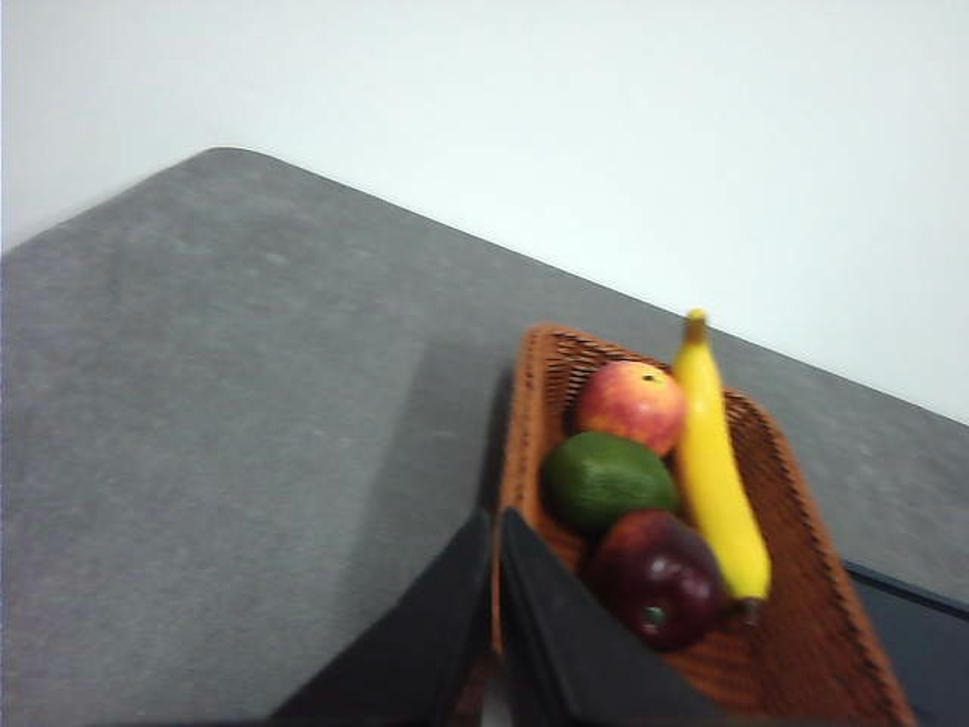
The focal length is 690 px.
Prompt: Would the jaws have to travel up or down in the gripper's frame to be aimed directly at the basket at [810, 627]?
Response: Down.

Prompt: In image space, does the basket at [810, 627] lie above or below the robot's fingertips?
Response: Below.

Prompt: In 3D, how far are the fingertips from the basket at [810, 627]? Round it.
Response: 0.30 m.

